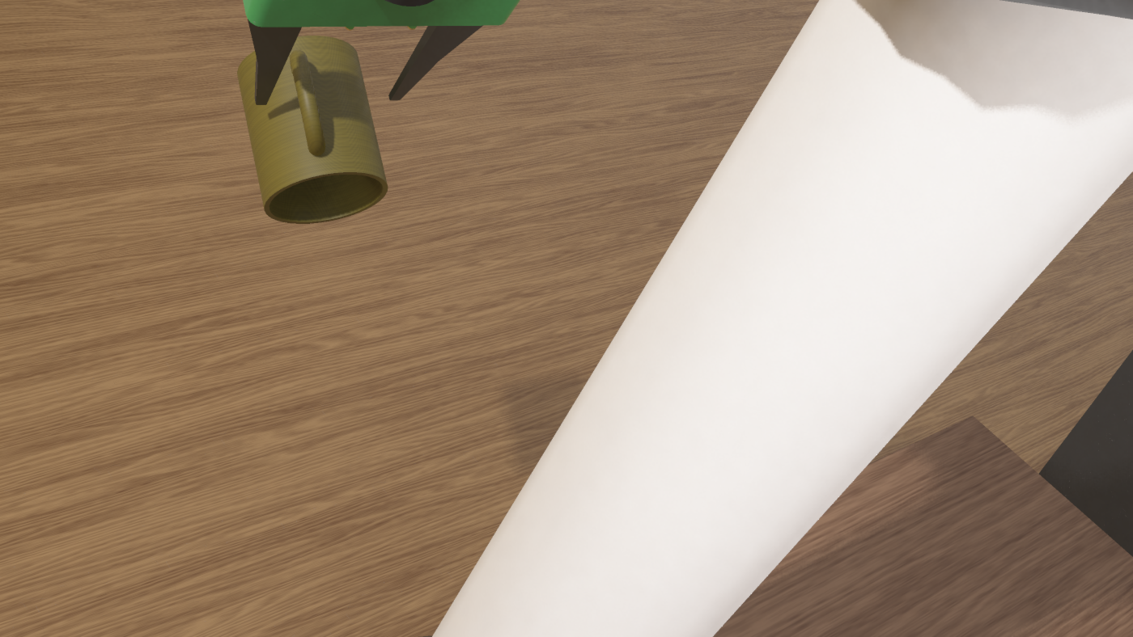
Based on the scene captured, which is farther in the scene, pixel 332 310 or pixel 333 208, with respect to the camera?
pixel 332 310

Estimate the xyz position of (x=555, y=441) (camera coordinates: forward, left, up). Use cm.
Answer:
(42.9, 0.3, -3.9)

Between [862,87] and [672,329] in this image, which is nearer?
[862,87]

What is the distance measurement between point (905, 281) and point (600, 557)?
0.141 meters

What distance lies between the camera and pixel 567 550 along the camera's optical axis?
0.411 meters

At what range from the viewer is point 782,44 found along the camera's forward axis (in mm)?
3713

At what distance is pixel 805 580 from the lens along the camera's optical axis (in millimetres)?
896

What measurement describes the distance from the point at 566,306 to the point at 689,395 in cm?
208.9

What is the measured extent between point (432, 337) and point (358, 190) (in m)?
1.418

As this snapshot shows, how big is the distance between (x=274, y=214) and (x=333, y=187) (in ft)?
0.157

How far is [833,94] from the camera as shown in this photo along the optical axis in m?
0.295

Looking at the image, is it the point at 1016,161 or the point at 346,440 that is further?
the point at 346,440

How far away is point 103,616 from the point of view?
5.382 feet

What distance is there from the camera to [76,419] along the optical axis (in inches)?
73.44

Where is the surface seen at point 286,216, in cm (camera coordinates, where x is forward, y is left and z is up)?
(82.7, 17.2, 6.3)

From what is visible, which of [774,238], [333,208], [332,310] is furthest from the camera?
[332,310]

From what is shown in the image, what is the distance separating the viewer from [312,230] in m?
2.373

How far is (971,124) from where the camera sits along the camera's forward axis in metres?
0.277

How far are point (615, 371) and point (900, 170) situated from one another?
0.393ft

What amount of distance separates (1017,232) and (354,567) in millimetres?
1617

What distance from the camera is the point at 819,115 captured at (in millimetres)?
300

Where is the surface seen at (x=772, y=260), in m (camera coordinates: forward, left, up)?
(0.320, -0.049, 0.014)

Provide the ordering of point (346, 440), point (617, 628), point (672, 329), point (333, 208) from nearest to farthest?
point (672, 329) < point (617, 628) < point (333, 208) < point (346, 440)
